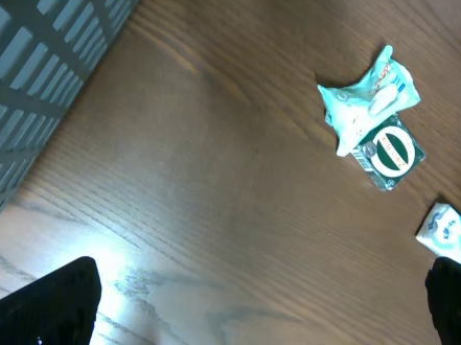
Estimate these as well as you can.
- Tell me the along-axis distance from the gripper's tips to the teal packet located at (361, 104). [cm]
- 26.9 centimeters
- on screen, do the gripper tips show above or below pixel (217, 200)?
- below
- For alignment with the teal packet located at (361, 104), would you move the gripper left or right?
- right
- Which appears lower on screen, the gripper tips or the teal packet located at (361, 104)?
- the gripper tips
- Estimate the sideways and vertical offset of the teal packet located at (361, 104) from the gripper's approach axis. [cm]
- 10.3 centimeters right, 3.2 centimeters down
